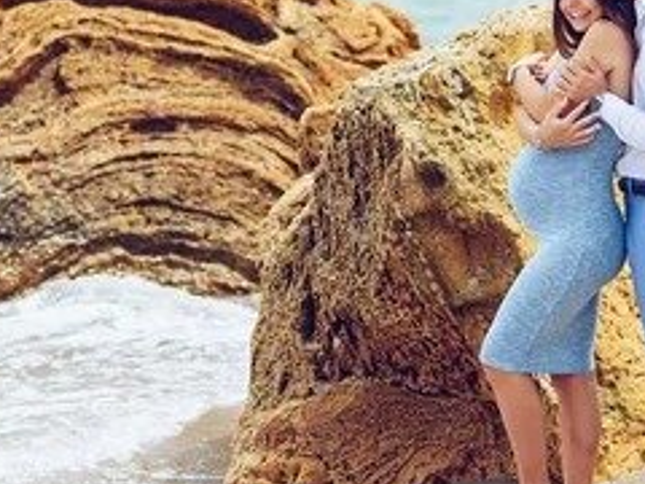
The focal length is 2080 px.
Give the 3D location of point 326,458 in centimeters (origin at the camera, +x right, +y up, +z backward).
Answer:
(1, -71, -693)

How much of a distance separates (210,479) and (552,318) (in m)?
2.17

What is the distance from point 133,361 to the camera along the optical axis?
9224 mm

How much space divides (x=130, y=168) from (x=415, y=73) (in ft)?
13.6

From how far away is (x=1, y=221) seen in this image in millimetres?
10291

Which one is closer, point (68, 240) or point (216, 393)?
point (216, 393)

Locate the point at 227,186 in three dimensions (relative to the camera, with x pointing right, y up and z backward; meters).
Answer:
(-0.48, 0.28, -10.53)

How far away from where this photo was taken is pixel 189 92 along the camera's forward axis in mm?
10609

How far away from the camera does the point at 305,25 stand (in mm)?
10951

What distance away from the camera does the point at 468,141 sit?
6.41 m

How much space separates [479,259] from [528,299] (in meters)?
0.77

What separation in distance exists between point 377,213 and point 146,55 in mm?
4213

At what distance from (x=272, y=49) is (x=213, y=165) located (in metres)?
0.68

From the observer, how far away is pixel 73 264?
10367 mm

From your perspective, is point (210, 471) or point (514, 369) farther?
point (210, 471)

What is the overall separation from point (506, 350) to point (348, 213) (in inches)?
48.0

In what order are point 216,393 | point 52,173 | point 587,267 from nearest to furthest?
point 587,267 → point 216,393 → point 52,173

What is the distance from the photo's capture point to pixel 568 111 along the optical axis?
561 cm

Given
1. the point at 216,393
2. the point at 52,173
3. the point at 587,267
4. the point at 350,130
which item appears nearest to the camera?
the point at 587,267

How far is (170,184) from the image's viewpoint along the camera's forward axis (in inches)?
414

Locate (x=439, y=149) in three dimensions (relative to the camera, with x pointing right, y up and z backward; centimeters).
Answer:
(36, 28, -637)

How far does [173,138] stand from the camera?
34.6 ft
